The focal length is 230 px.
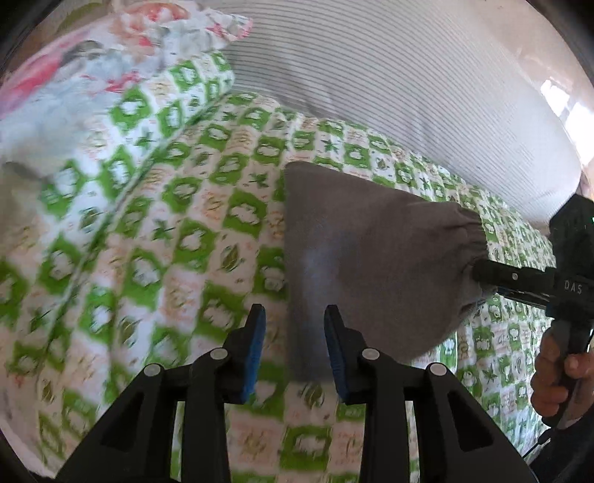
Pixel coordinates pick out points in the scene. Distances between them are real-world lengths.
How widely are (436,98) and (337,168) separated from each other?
28.8cm

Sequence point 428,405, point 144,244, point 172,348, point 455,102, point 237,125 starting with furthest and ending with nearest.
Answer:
point 455,102 → point 237,125 → point 144,244 → point 172,348 → point 428,405

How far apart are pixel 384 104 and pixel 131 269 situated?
1.493 ft

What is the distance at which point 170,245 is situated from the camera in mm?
177

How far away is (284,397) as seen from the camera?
14.7 cm

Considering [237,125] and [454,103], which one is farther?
[454,103]

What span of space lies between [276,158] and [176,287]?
174 millimetres

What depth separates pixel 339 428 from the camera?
0.14 m

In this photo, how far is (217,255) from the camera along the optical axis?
185 mm

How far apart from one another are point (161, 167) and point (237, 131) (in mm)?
105

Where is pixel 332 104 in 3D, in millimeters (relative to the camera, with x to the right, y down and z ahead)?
(71, -271, 357)

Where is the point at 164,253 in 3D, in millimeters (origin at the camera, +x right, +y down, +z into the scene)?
(-110, 2, 172)

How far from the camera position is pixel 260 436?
12.6 cm

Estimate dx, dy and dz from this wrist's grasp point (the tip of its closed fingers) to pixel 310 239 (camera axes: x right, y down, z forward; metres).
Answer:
(0.012, -0.043, 0.031)

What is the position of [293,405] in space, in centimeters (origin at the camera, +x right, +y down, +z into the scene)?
(0.0, 11.6, 14.5)

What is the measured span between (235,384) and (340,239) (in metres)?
0.12

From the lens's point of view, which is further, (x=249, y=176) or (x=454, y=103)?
(x=454, y=103)

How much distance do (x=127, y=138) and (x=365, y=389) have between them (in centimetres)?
25.0

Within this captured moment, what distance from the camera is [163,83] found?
167 mm

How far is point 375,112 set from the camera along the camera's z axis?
35.5 cm

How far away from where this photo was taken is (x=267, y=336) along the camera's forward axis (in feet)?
0.55

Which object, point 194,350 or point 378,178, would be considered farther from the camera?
point 378,178

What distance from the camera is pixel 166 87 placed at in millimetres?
172

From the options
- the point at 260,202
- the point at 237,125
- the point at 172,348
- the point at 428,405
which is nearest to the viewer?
the point at 428,405

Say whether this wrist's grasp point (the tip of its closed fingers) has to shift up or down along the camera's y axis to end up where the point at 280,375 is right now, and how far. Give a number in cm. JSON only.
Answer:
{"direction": "down", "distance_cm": 5.9}

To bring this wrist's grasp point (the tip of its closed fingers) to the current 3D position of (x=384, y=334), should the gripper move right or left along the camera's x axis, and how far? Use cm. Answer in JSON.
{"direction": "right", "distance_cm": 6.1}

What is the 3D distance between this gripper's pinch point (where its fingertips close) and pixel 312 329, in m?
0.02
